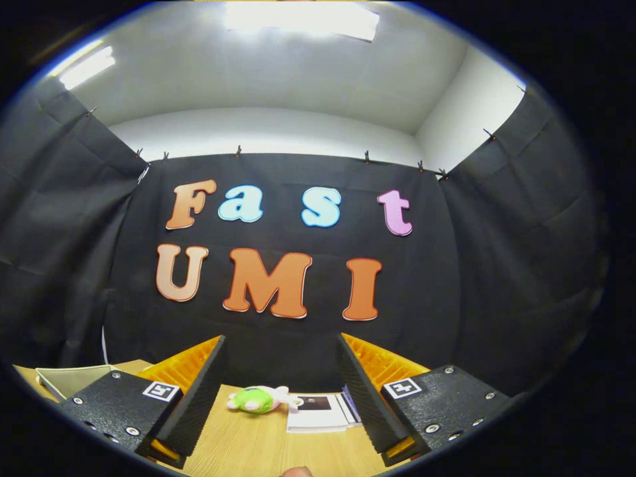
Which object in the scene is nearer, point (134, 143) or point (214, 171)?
point (214, 171)

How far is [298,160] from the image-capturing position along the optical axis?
119.7cm

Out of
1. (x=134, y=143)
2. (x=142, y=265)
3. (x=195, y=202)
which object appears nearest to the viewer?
(x=142, y=265)

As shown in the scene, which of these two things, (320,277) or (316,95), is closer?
(320,277)

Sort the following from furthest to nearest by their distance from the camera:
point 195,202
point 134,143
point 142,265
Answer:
point 134,143
point 195,202
point 142,265

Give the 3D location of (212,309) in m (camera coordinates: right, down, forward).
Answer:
(-0.434, 0.344, 0.786)

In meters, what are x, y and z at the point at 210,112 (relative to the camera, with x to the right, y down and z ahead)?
(-1.100, -1.625, 1.794)

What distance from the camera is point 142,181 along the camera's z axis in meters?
0.99

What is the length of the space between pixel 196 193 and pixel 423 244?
1250mm

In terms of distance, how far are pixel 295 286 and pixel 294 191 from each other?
0.55 m

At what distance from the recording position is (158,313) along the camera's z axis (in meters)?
0.74

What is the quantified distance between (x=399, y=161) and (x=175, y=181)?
197.3cm

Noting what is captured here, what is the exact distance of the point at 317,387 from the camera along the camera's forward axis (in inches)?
27.26

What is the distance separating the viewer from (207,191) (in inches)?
41.24

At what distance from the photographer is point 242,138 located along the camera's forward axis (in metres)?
1.68

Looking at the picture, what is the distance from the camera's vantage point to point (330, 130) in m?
1.95

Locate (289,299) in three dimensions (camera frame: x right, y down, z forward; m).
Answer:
(-0.109, 0.282, 0.846)

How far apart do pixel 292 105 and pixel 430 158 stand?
1646mm

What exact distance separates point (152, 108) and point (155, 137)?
669 millimetres

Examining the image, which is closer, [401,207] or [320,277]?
[320,277]

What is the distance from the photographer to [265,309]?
0.82 meters

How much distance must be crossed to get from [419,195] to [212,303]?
1288 millimetres

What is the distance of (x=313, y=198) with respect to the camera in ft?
3.53
